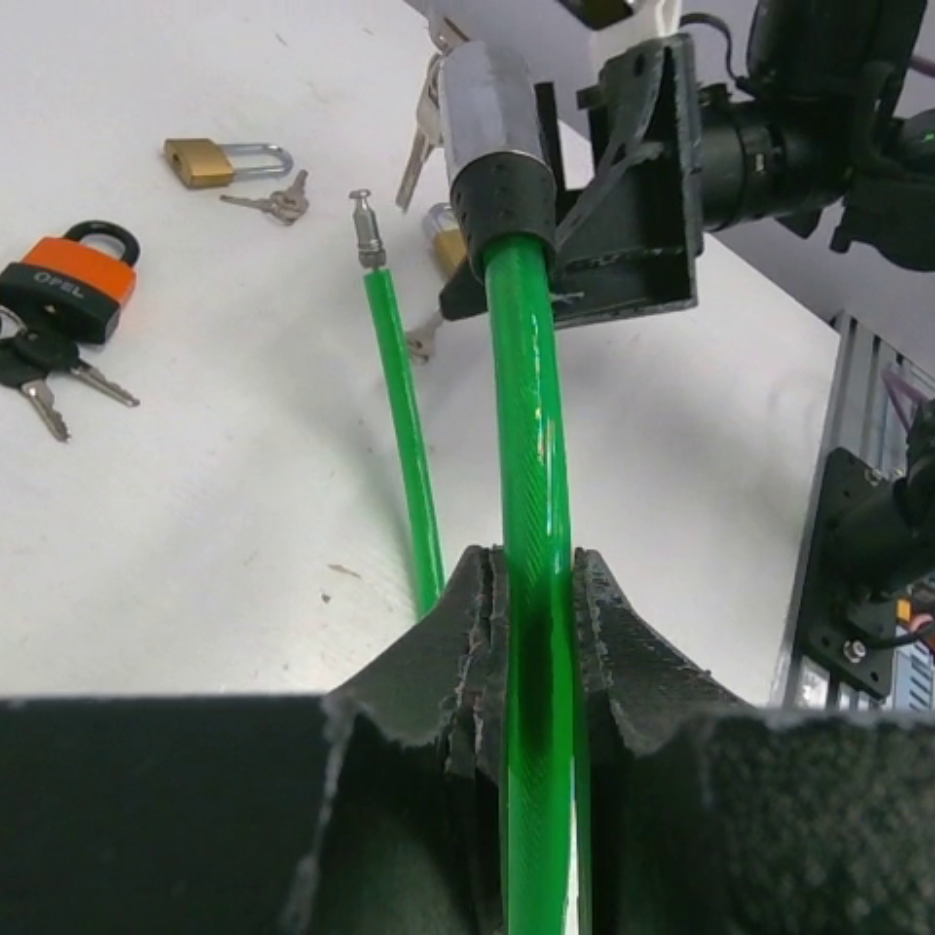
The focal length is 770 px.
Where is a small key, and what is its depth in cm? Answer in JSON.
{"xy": [10, 371], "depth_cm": 31.8}
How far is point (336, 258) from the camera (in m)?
0.452
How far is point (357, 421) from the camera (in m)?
0.396
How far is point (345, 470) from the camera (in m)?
0.377
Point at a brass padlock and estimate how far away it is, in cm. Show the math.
Pixel: (201, 164)
Edges: (170, 163), (293, 163)
Size in the image = 293 - 170 = 123 px
True size ~ 7.3 cm
Distance = focal length * true size / size in the image = 770 * 7.3 / 123 = 45.7 cm
